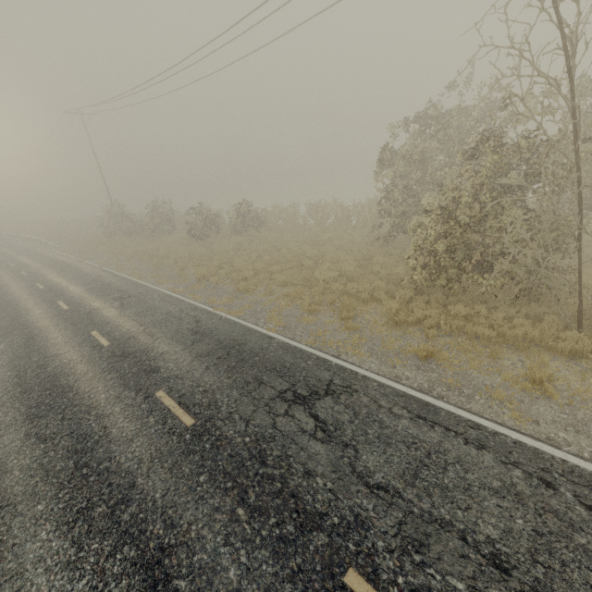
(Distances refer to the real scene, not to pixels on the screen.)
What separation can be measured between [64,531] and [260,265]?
41.2 feet

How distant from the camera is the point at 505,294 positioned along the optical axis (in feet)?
34.6

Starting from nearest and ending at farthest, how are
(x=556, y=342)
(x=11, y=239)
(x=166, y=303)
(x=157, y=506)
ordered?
(x=157, y=506) → (x=556, y=342) → (x=166, y=303) → (x=11, y=239)

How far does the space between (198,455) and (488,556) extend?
16.0 ft

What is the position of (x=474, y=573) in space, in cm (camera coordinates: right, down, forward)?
(226, 349, 373)

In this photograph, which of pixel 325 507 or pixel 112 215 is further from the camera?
pixel 112 215

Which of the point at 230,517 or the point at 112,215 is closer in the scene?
the point at 230,517

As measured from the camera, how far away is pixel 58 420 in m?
7.36

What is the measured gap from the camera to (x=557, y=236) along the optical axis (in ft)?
28.8

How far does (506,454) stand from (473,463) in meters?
0.64

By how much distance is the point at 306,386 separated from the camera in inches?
284

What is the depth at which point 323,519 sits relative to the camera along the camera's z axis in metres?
4.51

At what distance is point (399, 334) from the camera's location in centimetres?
898

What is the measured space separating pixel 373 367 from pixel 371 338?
4.65 ft

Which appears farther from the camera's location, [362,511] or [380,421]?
[380,421]

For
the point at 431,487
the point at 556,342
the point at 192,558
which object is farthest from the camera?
the point at 556,342

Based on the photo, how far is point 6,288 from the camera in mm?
19172

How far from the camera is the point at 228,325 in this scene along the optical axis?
10.6m

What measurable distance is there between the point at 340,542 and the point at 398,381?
376 centimetres
